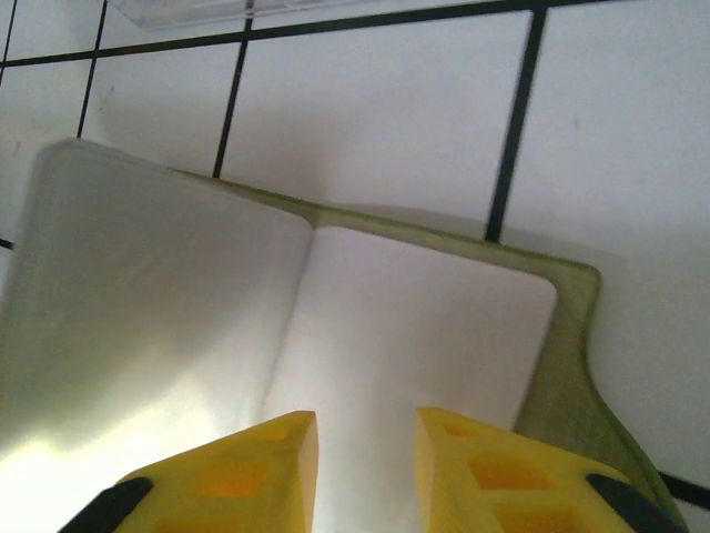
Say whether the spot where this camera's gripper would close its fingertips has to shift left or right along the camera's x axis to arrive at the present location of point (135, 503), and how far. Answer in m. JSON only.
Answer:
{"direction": "left", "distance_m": 0.031}

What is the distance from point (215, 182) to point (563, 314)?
119mm

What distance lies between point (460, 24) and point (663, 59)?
0.157ft

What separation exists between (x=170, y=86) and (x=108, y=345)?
130 millimetres

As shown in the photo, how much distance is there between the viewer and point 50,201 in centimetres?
7.1

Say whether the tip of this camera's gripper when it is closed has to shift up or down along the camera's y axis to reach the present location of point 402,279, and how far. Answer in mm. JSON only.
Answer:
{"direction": "up", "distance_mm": 32}

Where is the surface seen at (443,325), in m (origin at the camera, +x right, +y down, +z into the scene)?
(0.022, 0.013, 0.108)

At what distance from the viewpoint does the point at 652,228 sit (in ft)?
0.290

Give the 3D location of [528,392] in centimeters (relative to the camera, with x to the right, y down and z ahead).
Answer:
(3.8, 2.7, 9.6)

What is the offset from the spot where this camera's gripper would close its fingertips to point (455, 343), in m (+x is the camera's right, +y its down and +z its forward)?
(0.022, -0.017, 0.013)

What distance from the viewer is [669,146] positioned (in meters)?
0.088

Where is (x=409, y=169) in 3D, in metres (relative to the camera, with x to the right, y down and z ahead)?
(0.015, -0.027, 0.117)

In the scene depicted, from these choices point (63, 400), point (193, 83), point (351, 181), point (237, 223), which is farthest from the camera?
point (193, 83)

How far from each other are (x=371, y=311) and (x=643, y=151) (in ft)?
0.236

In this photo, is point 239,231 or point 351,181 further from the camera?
point 351,181

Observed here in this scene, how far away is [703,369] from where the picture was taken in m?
0.082

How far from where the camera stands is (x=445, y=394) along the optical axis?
0.347ft

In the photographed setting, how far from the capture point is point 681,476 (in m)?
0.082

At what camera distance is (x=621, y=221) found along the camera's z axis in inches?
3.59

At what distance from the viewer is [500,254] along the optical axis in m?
0.102

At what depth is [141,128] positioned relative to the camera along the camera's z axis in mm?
180

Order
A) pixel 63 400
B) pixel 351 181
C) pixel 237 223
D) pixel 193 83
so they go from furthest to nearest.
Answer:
pixel 193 83, pixel 351 181, pixel 237 223, pixel 63 400

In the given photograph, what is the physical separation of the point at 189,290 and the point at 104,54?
16.9 centimetres

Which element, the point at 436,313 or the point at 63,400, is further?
the point at 436,313

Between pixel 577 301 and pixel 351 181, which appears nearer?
pixel 577 301

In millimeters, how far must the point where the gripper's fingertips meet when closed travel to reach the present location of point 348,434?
27

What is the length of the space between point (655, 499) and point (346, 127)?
0.375 feet
